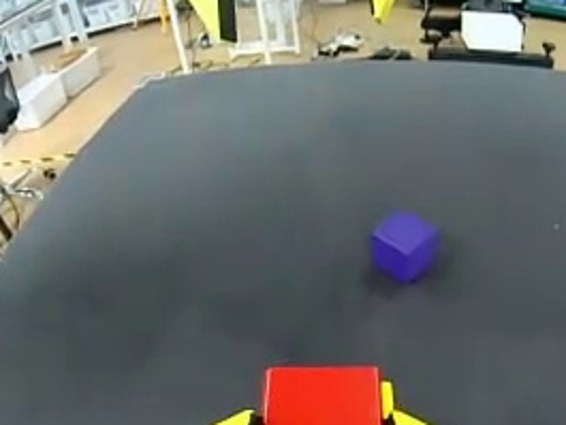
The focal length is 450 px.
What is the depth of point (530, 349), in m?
0.249
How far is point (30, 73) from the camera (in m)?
2.570
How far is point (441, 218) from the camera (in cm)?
33.4
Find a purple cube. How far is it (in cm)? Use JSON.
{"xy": [402, 242], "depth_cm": 28.2}
